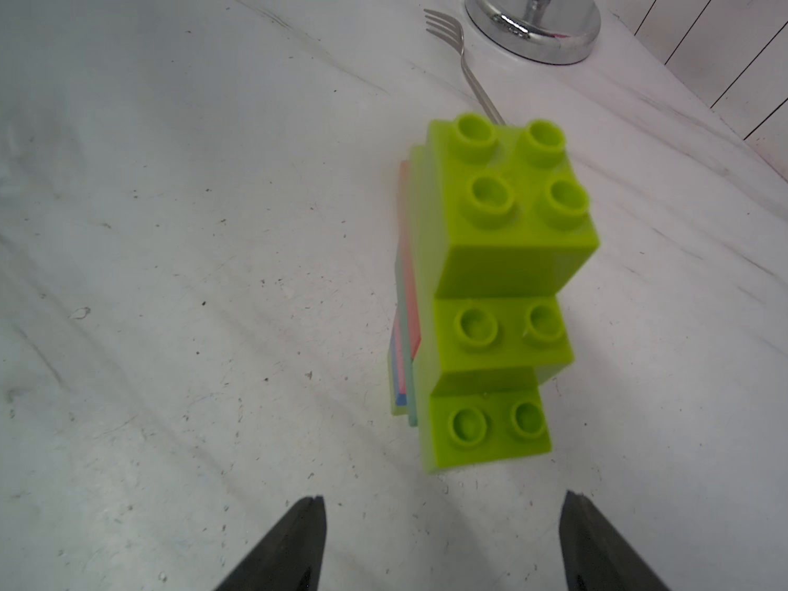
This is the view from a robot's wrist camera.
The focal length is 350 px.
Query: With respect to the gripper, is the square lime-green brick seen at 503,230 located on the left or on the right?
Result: right
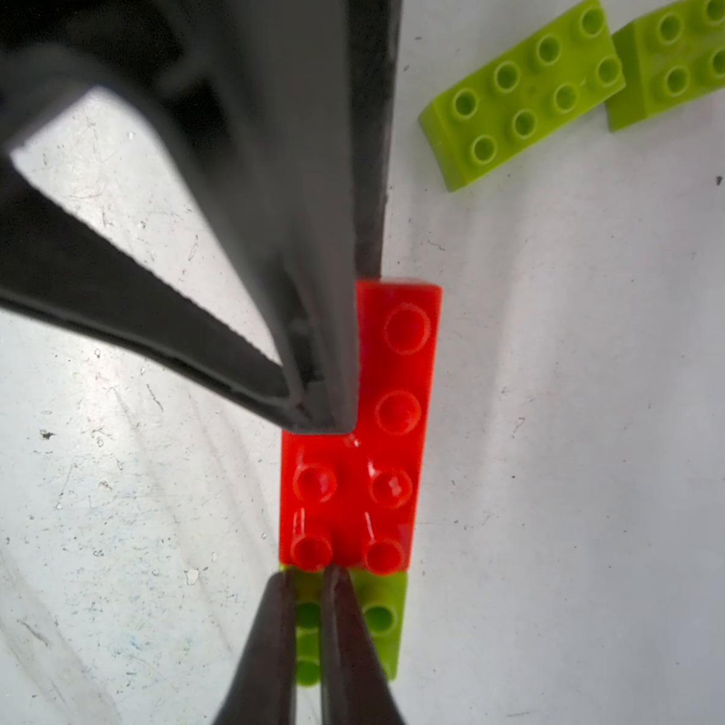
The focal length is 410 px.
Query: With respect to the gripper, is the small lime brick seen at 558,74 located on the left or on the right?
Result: right
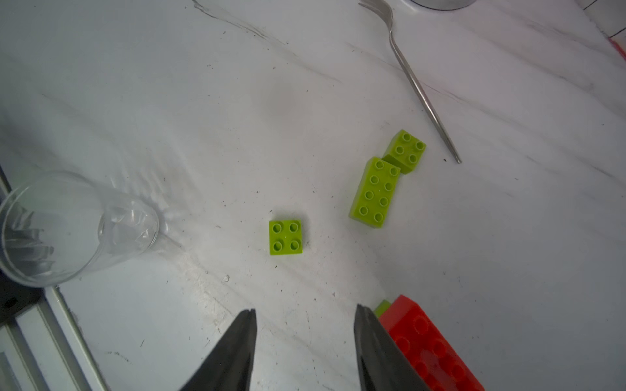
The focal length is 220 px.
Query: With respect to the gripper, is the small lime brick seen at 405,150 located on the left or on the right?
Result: right
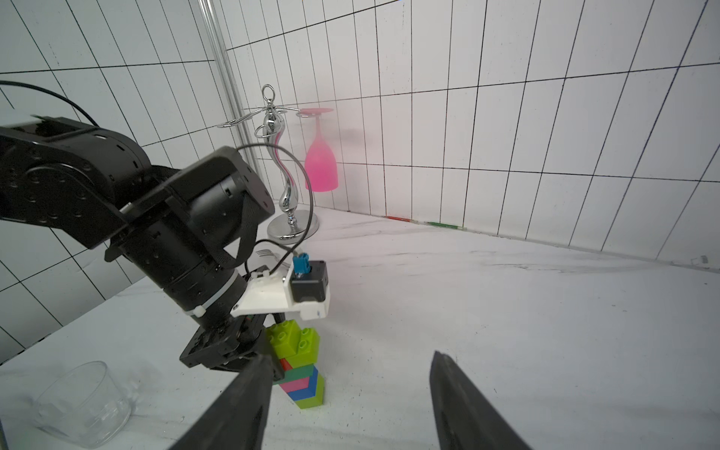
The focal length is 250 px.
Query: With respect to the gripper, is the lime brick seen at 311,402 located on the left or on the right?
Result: left
